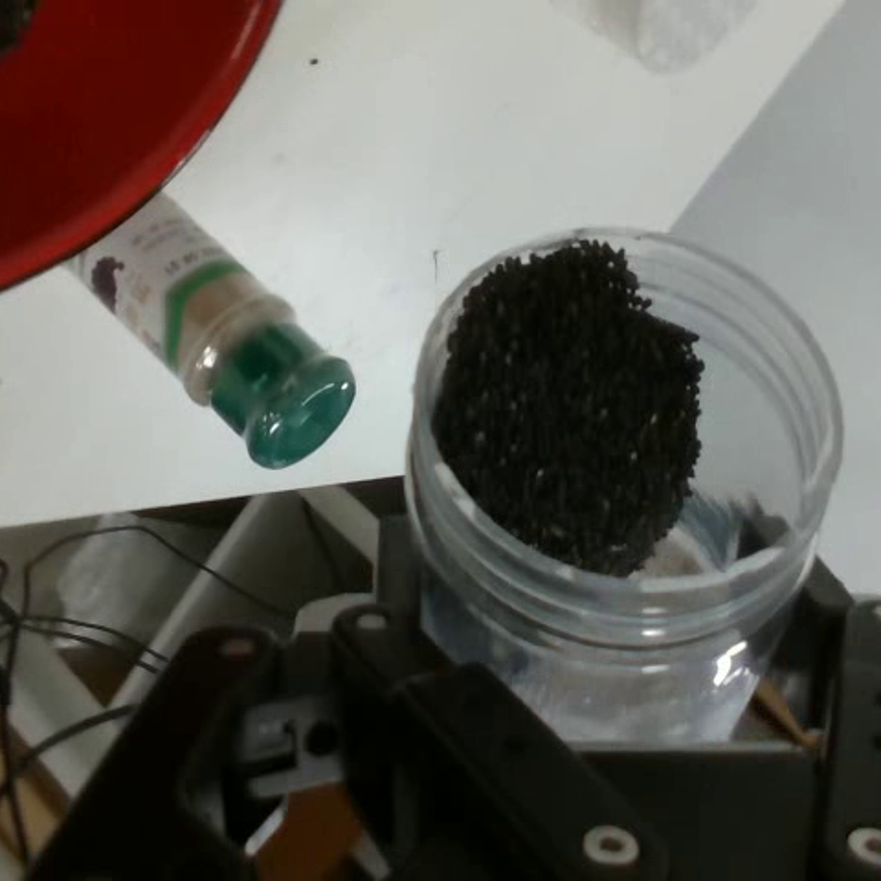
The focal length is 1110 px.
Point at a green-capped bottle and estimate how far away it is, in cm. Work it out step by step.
Position in the image: (232, 340)
Edge pixels: (174, 374), (261, 287)
Size in the image = sqrt((261 - 174)^2 + (374 - 287)^2) = 123 px
Physical size: about 3.4 cm
Distance from the camera = focal length * physical size / size in the image = 1110 * 3.4 / 123 = 30.7 cm
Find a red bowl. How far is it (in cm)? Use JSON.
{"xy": [39, 182], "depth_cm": 25.1}
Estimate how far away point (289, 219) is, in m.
0.413
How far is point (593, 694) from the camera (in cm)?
15.7
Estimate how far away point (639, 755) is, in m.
0.117
